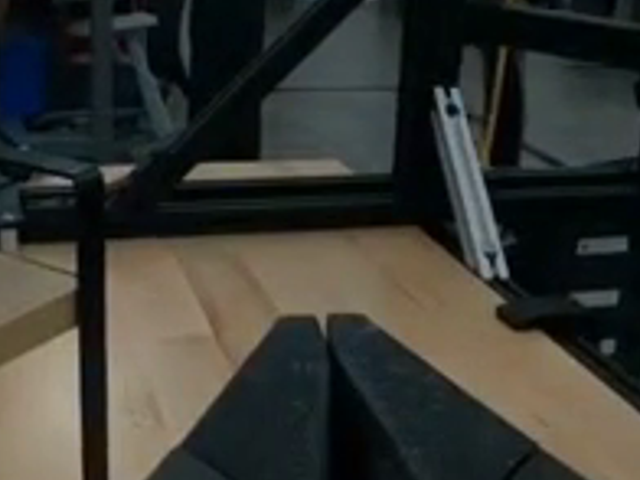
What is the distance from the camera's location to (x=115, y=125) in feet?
10.578

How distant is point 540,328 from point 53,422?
0.994 ft

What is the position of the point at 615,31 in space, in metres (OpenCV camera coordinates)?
(0.250, -0.179, 0.914)

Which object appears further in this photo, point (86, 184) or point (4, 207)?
point (4, 207)

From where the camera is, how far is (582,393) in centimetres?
58.1

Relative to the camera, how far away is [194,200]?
0.798 metres

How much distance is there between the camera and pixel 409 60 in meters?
0.787

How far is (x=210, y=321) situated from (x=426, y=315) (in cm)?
13.5

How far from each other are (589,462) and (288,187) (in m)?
0.381

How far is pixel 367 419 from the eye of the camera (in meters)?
0.085

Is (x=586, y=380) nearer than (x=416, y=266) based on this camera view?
Yes

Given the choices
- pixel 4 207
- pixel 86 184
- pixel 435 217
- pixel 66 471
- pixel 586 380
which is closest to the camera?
pixel 86 184

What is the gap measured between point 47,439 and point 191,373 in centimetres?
9.5

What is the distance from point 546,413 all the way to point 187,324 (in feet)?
0.681

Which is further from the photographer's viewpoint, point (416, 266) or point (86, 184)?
point (416, 266)

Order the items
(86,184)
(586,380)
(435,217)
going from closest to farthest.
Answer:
(86,184)
(586,380)
(435,217)

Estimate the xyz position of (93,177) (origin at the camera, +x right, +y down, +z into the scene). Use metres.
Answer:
(-0.062, -0.017, 0.283)

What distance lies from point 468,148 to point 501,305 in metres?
0.142

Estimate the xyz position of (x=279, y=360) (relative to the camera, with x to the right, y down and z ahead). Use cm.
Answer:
(-0.4, 1.1, 9.4)

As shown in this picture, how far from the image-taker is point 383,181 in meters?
0.852

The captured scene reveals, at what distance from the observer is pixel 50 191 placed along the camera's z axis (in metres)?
0.790

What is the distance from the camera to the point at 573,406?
56.4 centimetres

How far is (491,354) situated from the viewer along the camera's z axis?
2.020ft
